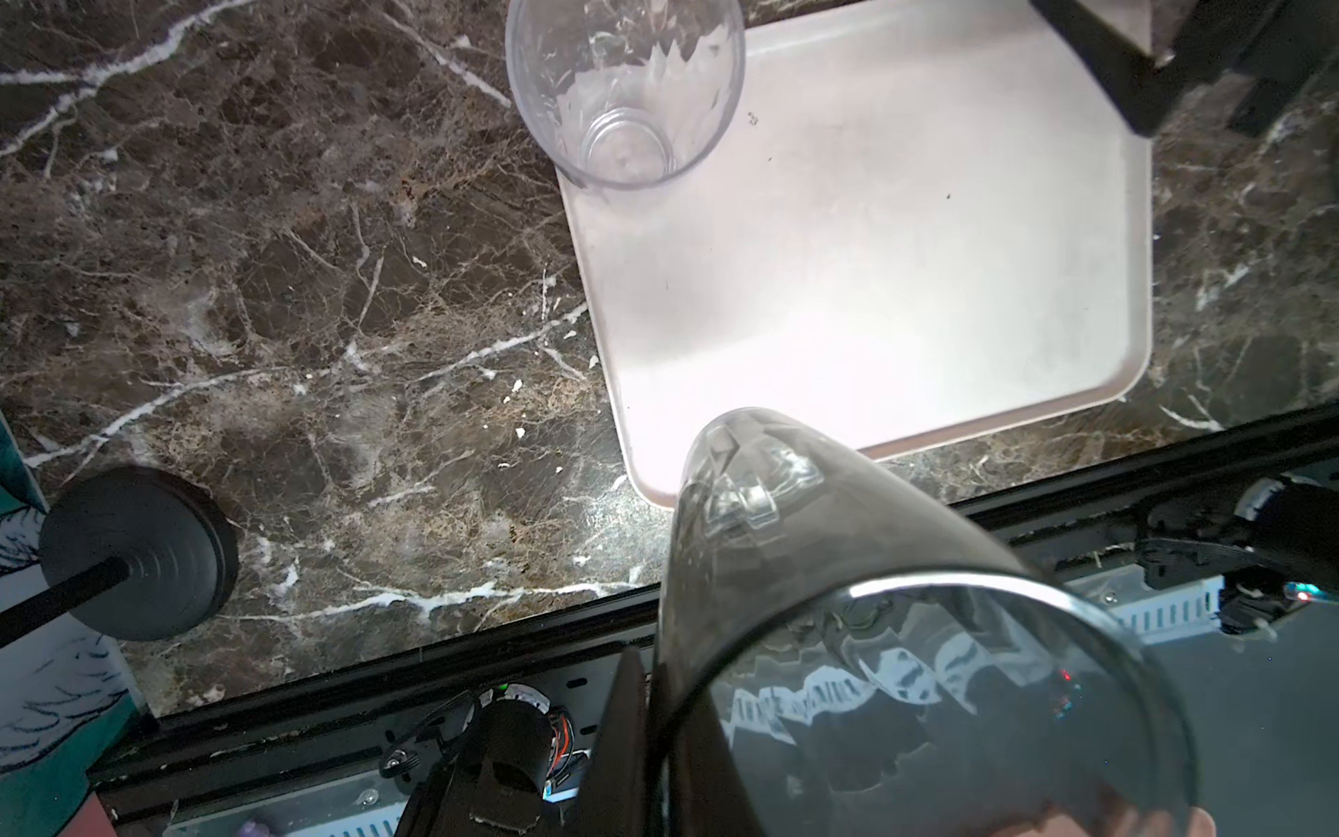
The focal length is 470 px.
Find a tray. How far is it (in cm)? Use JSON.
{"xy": [890, 274], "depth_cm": 32.2}
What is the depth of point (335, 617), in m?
0.34
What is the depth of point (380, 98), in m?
0.29
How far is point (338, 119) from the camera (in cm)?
28.6
